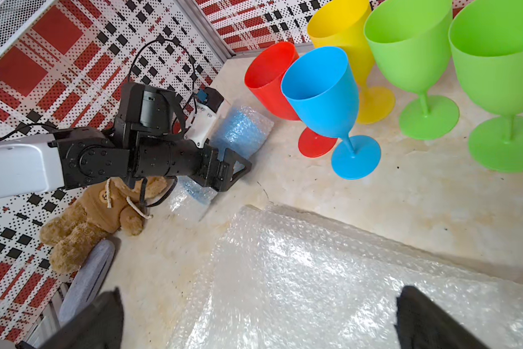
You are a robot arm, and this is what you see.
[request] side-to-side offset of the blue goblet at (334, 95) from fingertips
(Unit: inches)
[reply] 3.4 in right
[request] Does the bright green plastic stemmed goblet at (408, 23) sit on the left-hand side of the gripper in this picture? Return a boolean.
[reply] false
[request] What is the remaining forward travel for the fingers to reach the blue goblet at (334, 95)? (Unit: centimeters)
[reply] 24.3 cm
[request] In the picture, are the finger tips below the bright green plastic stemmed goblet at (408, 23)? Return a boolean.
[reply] true
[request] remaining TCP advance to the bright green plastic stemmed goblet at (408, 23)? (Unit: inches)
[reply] 11.9 in
